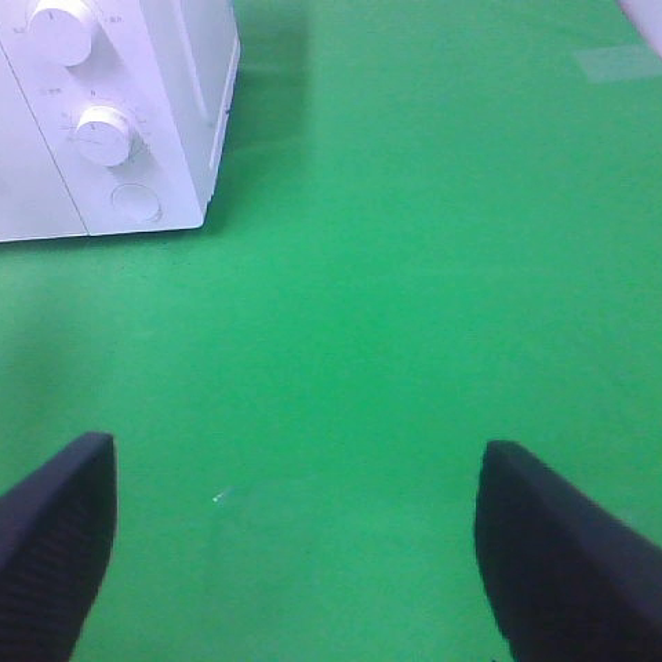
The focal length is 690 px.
Prompt: left/right + up/down from the gripper's centerline to the microwave at pixel (22, 117)
[mm] Digits only. Count right and up as positive.
Response: (-176, 24)

Prompt: How should I move — left/right, up/down — so the gripper aims at the round button at pixel (102, 134), in mm? Digits only. Count right and up as positive.
Response: (-121, 15)

Prompt: I'd like the distance from the camera to the microwave at pixel (22, 117). [mm] Digits only.
Response: 460

